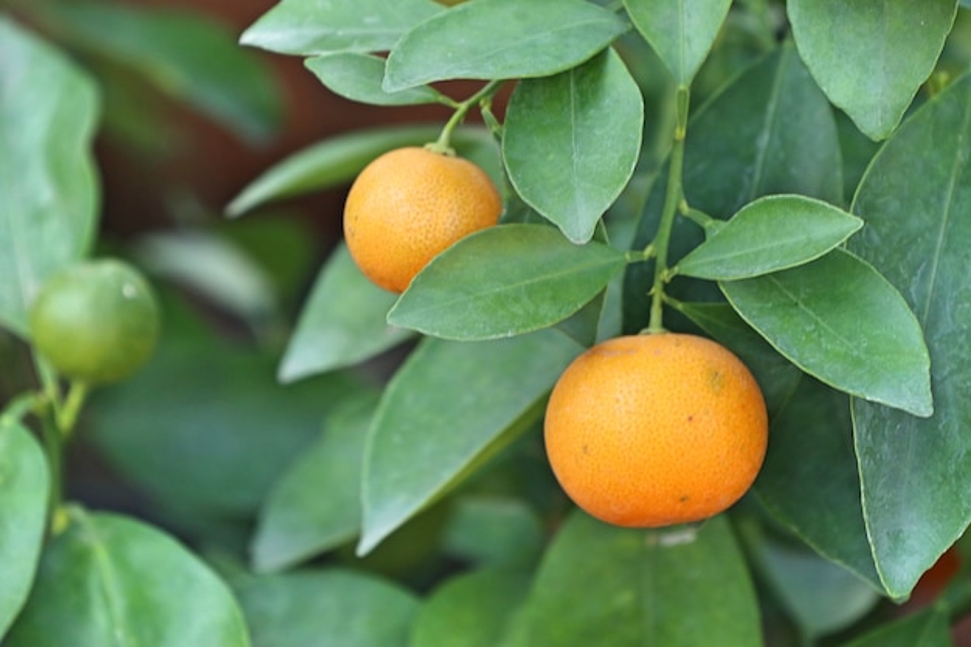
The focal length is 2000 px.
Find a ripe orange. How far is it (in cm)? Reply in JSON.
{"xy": [656, 430], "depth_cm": 34.4}
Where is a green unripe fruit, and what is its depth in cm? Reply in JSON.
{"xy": [95, 321], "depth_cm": 47.8}
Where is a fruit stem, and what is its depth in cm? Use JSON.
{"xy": [670, 210], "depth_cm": 37.5}
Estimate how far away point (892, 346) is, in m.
0.343
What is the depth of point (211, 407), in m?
0.697
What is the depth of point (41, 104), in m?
0.541
